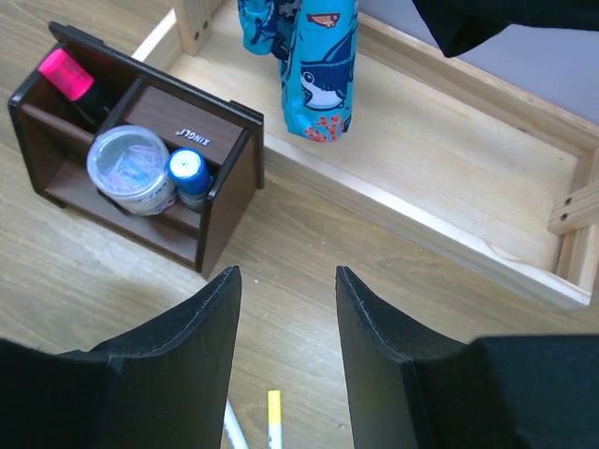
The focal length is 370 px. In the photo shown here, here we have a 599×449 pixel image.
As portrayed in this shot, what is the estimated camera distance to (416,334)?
3.13 inches

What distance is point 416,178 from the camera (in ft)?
1.504

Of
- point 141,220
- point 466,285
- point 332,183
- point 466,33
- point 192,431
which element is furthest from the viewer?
point 466,285

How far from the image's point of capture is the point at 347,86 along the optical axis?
292 mm

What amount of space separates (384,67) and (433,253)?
0.866ft

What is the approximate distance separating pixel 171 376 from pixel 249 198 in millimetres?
349

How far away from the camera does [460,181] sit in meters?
0.464

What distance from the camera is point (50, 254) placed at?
38.5cm

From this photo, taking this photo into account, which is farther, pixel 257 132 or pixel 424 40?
pixel 424 40

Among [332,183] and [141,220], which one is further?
[332,183]

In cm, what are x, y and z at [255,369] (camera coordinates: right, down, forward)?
(-4.7, 14.6, 37.4)

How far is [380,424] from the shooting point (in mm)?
66

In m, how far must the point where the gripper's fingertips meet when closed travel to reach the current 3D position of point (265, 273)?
0.261

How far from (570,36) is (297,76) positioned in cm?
32.4

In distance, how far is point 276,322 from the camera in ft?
1.283

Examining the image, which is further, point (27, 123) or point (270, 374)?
point (270, 374)

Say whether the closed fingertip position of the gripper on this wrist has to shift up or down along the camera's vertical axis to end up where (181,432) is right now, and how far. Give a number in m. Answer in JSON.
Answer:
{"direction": "down", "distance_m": 0.025}

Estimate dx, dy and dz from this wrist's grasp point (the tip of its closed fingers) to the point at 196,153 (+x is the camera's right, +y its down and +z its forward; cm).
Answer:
(-7.3, -7.4, 12.6)

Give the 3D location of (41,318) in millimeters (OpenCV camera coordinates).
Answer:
(-262, 93, 366)

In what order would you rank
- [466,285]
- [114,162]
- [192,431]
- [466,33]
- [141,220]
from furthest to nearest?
[466,285] → [141,220] → [114,162] → [466,33] → [192,431]

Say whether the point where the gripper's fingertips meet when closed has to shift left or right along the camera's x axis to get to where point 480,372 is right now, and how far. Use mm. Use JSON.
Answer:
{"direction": "right", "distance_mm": 23}

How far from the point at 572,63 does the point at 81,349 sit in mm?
614

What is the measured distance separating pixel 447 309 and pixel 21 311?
452mm

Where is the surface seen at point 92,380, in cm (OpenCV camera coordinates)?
(-2.7, 2.0, 4.7)

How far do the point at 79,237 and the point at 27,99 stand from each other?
0.498 ft

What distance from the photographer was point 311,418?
0.366 meters

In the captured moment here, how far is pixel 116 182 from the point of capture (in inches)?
11.16
